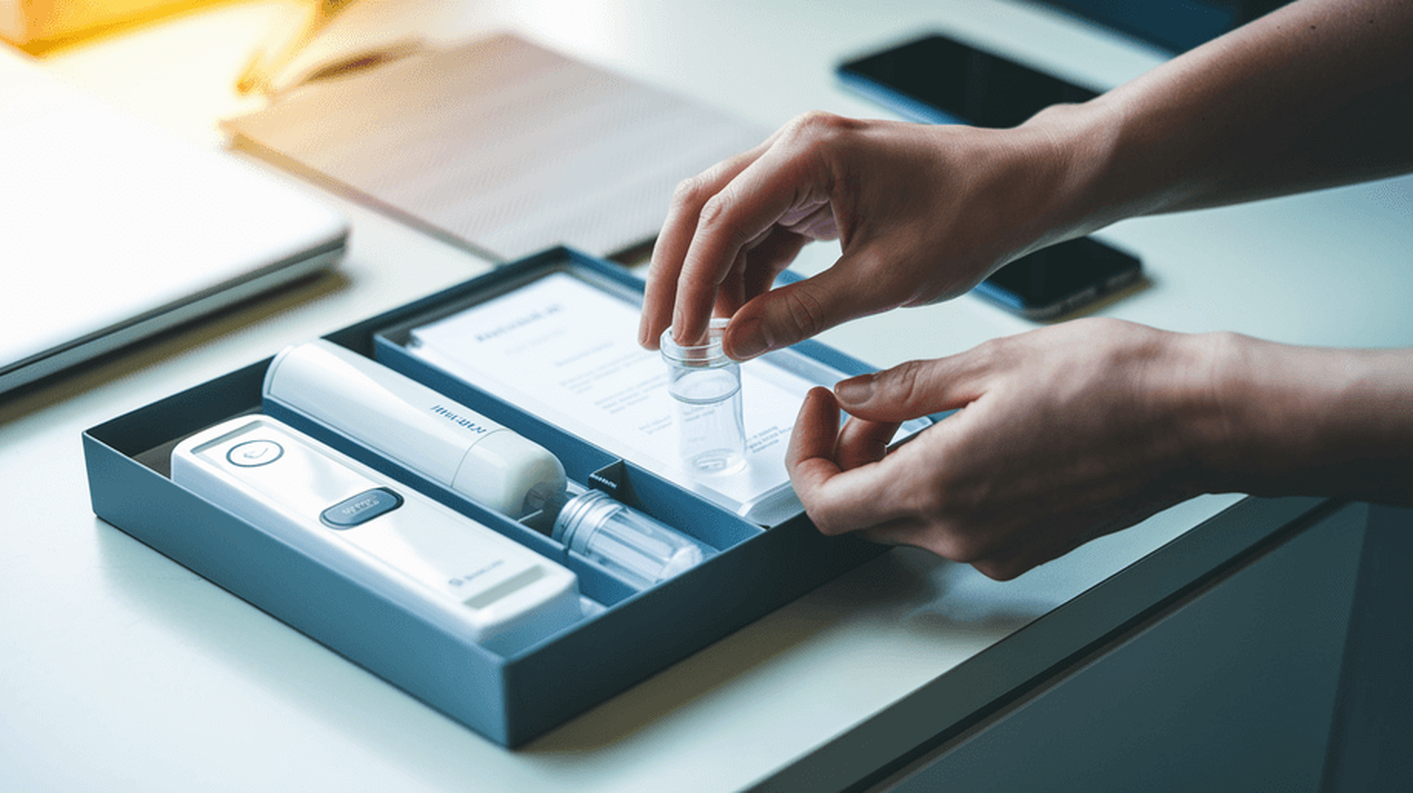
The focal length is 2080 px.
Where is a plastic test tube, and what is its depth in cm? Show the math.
Pixel: (624, 539)
Edge pixels: (547, 508), (694, 565)
Size in the image = sqrt((694 - 547)**2 + (565 - 508)**2) = 158 px
Physical size ~ 4.6 cm
Depth = focal length * physical size / size in the image = 2080 * 4.6 / 158 = 60.6 cm
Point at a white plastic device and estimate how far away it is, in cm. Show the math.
Pixel: (379, 533)
Edge pixels: (182, 441), (570, 622)
Size in the image = sqrt((570 - 182)**2 + (622 - 441)**2) = 428 px
Physical size ~ 12.2 cm
Depth = focal length * physical size / size in the image = 2080 * 12.2 / 428 = 59.3 cm
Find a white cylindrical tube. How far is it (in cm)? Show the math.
Pixel: (413, 425)
Edge pixels: (274, 361), (561, 490)
Size in the image = sqrt((561 - 274)**2 + (490 - 361)**2) = 315 px
Physical size ~ 9.7 cm
Depth = focal length * physical size / size in the image = 2080 * 9.7 / 315 = 64.1 cm
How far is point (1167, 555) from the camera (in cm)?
64.8
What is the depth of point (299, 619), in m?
0.604
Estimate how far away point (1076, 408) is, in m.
0.604
